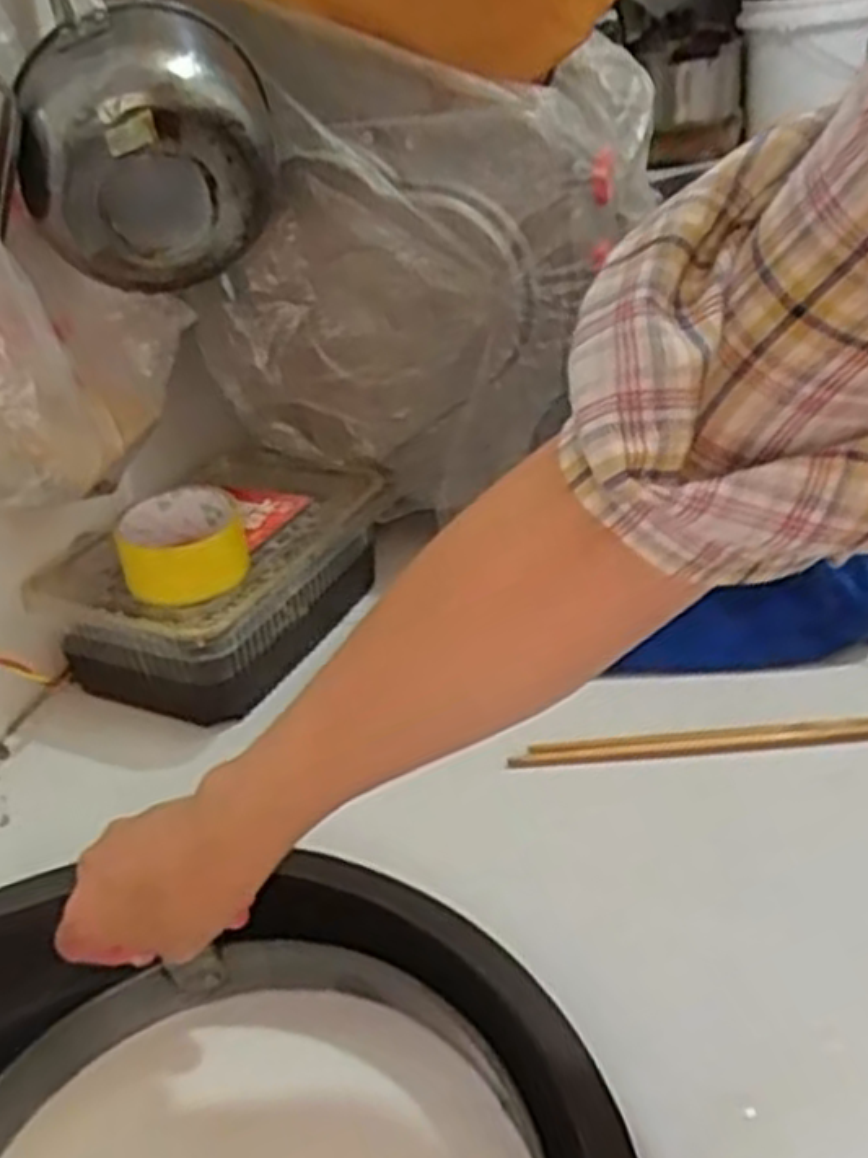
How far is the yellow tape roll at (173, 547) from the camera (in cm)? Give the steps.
Edge pixels: (114, 546), (249, 546)
Real size: about 9.1 cm
Size in pixels = 249 - 114 = 135 px
Focal length: about 1110 px
Distance from the camera = focal length * real size / size in pixels = 1110 * 9.1 / 135 = 74.8 cm
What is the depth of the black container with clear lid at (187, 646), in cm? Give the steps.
Edge pixels: (66, 670), (387, 496)
Real size: about 27.0 cm
Size in pixels = sqrt((387 - 66)^2 + (670 - 496)^2) = 365 px
Distance from the camera = focal length * real size / size in pixels = 1110 * 27.0 / 365 = 82.1 cm
